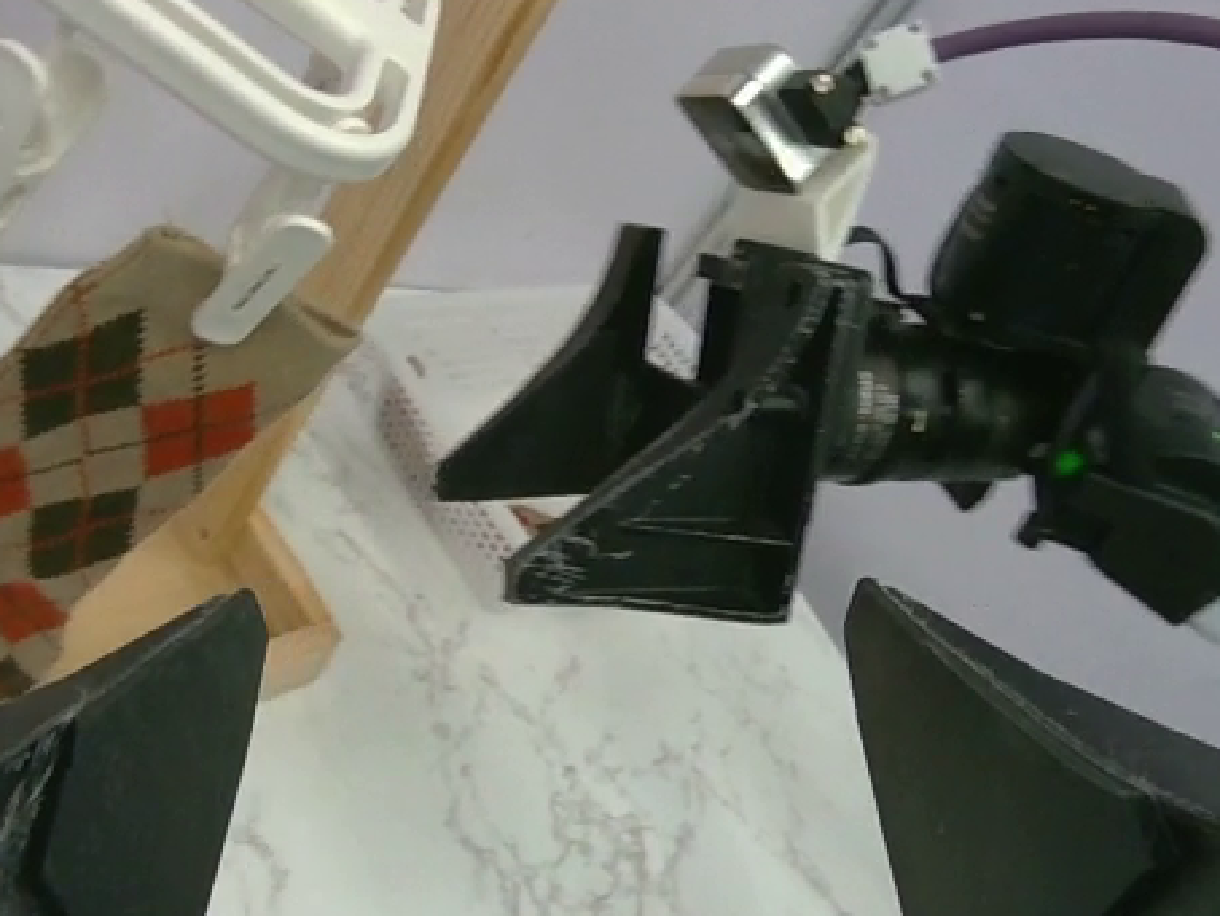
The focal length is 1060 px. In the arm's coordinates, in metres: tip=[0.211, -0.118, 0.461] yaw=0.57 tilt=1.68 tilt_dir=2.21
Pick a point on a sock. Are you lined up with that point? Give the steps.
Sock: at (111, 415)
Going straight down, the gripper lands: below the image
Offset right in the image ≈ -0.073 m
Offset up in the image ≈ 0.145 m
Image right, in the arm's axes = (cos(yaw), sin(yaw)) = (cos(0.57), sin(0.57)) = (0.842, 0.540)
Image up, in the arm's axes = (-sin(yaw), cos(yaw)) = (-0.540, 0.842)
Move = offset right · image right + offset up · image up = -0.073 · (0.842, 0.540) + 0.145 · (-0.540, 0.842) = (-0.140, 0.083) m
New position = tip + move = (0.211, -0.118) + (-0.140, 0.083) = (0.071, -0.035) m
Distance to move = √((-0.140)² + 0.083²) = 0.163 m
Lined up (within 0.02 m)? 0.163 ≥ 0.02, so no
